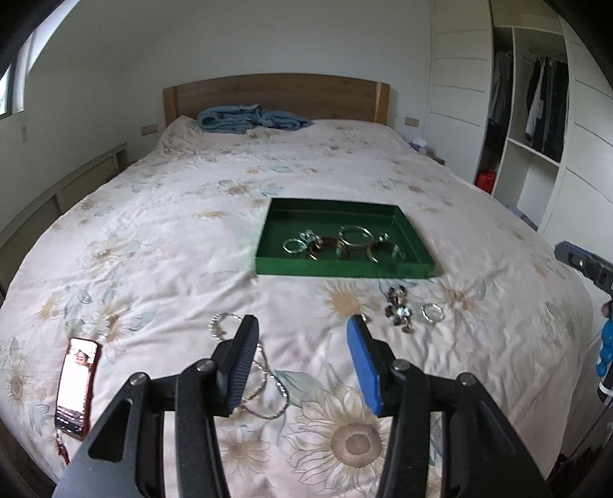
Find the bed and give the pixel. Don't guess: give "unknown" if it isn't shown. Answer: (172, 238)
